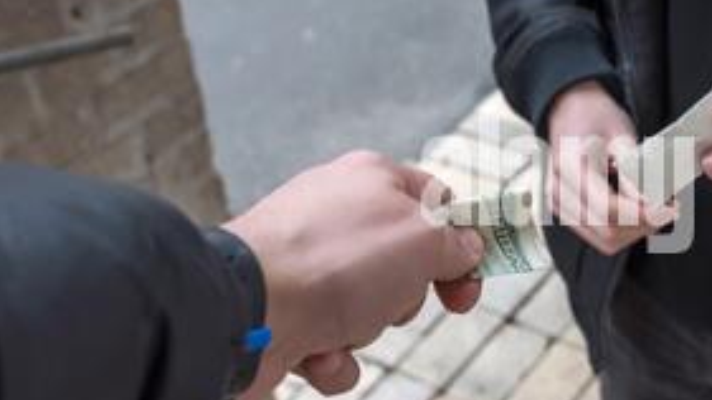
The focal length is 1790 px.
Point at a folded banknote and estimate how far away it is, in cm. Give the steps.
Pixel: (502, 231)
Endpoints: (457, 201), (548, 267)
Size in the image = sqrt((548 - 457)^2 + (267 - 201)^2) = 112 px
Physical size ≈ 5.5 cm
Distance from the camera = focal length * physical size / size in the image = 1790 * 5.5 / 112 = 87.9 cm
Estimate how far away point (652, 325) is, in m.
1.083
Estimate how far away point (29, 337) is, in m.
0.658
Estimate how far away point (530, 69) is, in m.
1.023
